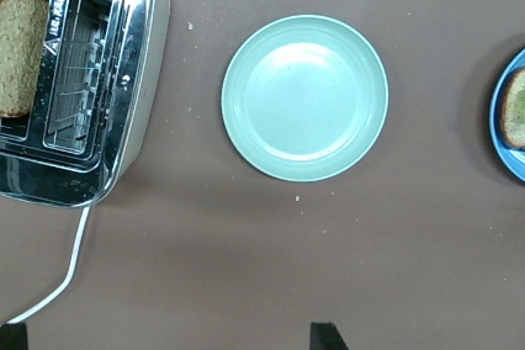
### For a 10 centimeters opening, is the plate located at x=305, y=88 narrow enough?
no

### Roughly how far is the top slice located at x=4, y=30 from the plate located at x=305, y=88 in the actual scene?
about 35.3 centimeters

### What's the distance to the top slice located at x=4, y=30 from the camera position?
about 37.2 centimeters

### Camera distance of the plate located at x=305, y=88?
about 58.4 centimeters

